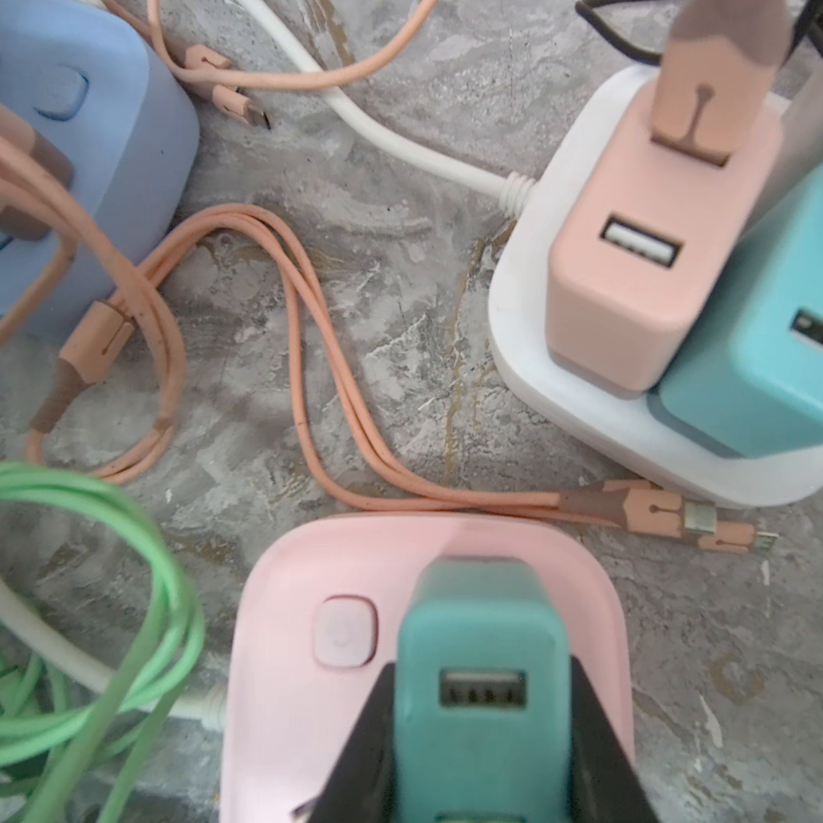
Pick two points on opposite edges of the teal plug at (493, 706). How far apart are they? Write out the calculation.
Actual size ≈ 2.5 cm
Opposite edges: (394, 706), (571, 706)
Size in the image = 571 − 394 = 177 px
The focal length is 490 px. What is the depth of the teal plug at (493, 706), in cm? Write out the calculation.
Depth = focal length × actual size ÷ size in the image = 490 × 2.5 ÷ 177 = 6.9 cm
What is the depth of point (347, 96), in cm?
17.3
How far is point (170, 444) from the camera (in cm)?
16.0
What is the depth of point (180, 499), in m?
0.157
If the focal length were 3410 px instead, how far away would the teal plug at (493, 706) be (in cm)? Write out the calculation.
Depth = focal length × actual size ÷ size in the image = 3410 × 2.5 ÷ 177 = 48.2 cm
